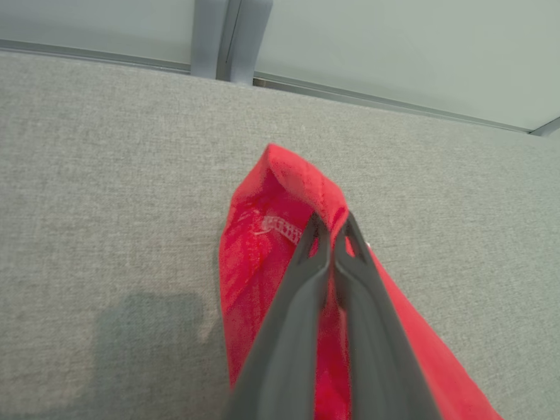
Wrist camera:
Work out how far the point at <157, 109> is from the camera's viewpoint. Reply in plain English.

The point at <157, 109> sits 18.9 centimeters from the camera.

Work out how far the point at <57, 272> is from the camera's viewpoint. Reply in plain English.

The point at <57, 272> sits 13.9 centimeters from the camera.

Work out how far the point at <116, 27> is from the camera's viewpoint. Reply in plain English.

The point at <116, 27> sits 44.9 centimeters from the camera.

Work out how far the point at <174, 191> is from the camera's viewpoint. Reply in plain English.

The point at <174, 191> sits 16.8 centimeters from the camera.

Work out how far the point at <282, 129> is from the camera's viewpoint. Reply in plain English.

The point at <282, 129> sits 21.3 centimeters from the camera.

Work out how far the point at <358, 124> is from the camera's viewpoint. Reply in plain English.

The point at <358, 124> sits 24.4 centimeters from the camera.

